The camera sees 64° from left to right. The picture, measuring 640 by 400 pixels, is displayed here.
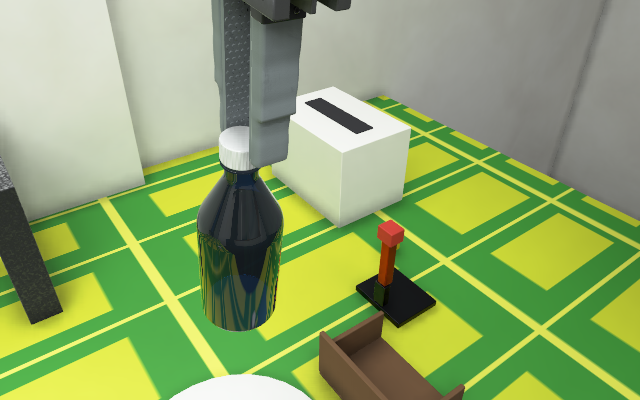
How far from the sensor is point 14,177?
39.26 inches

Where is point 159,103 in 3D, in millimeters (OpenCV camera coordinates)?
(-371, -223, 1180)

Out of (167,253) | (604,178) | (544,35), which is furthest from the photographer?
(604,178)

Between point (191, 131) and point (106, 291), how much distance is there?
0.50 meters

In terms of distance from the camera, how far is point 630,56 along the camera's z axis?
215.7 cm

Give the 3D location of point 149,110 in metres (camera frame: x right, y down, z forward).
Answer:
(-0.392, -0.206, 1.174)

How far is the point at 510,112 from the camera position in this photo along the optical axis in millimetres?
2132

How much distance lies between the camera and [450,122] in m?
1.91

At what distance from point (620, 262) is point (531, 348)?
0.32 metres

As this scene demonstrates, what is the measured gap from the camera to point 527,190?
1.18m

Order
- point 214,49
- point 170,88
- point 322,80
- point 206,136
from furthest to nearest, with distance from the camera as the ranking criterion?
point 322,80 → point 206,136 → point 170,88 → point 214,49

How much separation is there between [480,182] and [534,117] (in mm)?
1261

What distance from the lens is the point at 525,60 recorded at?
79.30 inches

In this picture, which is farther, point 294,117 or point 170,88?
point 170,88

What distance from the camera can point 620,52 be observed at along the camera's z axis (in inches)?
85.99

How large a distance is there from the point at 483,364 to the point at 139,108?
887mm

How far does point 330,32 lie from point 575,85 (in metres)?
1.52

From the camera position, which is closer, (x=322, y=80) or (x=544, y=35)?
(x=322, y=80)

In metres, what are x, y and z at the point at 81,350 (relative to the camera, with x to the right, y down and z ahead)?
(-0.369, 0.233, 0.791)

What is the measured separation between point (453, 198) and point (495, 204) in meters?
0.09

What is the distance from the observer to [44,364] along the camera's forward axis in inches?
30.27

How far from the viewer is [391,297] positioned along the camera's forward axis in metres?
0.88
